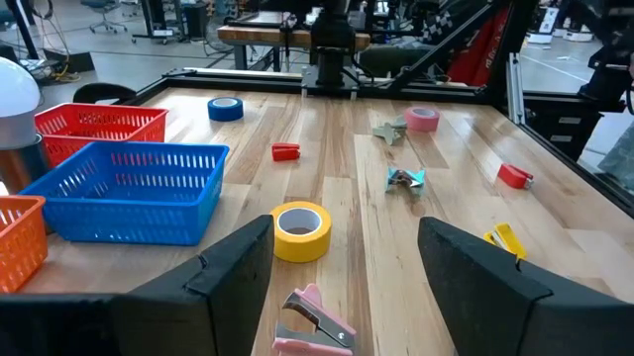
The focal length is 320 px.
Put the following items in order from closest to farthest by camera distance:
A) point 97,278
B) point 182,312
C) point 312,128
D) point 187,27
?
point 182,312, point 97,278, point 312,128, point 187,27

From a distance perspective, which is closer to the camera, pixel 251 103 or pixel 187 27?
pixel 251 103

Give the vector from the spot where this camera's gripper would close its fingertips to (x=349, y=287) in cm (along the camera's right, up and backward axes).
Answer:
(1.6, -7.2, -16.6)

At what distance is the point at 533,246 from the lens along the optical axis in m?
0.327

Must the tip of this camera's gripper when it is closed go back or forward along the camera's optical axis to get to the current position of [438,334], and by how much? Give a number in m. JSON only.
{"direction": "forward", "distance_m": 0.131}

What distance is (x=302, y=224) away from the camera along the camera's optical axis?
0.322 metres

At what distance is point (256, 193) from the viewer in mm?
390

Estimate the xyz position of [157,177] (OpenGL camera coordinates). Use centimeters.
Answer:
(-18.9, 0.4, -37.3)

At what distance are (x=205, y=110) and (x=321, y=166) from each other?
30.7 cm

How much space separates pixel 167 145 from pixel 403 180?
28.3 centimetres

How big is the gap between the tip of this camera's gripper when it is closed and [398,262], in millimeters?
211

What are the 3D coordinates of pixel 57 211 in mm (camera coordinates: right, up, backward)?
(-224, -26, -272)

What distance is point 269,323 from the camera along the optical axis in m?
0.243

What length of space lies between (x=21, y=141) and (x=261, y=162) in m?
0.252

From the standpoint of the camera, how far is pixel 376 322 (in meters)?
0.247

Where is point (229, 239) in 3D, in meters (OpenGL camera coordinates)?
(-0.024, -0.015, -0.084)

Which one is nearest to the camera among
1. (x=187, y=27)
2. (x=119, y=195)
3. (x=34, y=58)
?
(x=119, y=195)

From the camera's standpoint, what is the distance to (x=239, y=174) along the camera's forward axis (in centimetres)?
42.5

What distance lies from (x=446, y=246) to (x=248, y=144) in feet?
1.460

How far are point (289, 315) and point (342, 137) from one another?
0.345 metres

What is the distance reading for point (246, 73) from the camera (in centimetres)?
78.3

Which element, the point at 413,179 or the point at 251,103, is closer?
the point at 413,179

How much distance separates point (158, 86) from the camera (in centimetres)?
70.2

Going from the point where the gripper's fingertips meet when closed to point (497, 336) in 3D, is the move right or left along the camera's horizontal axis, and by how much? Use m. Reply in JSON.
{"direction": "right", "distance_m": 0.028}

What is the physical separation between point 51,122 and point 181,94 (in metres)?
0.304

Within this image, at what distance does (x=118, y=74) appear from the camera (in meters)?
2.812

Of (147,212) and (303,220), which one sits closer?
(147,212)
